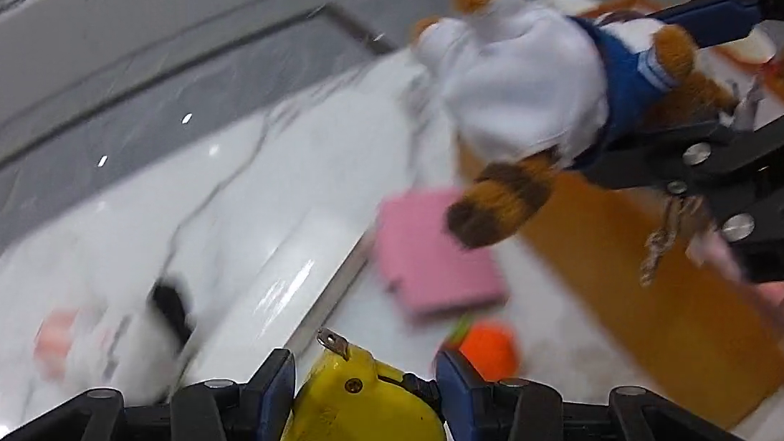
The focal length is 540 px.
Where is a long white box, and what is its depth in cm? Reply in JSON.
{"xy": [292, 285], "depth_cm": 35.2}
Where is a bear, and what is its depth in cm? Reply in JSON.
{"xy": [521, 99], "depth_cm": 11.7}
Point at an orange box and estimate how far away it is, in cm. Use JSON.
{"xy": [679, 285], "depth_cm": 25.8}
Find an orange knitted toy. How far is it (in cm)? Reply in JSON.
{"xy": [489, 350], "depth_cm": 29.8}
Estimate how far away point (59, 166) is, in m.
1.14
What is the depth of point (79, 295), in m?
0.40
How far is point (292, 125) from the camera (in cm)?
50.1
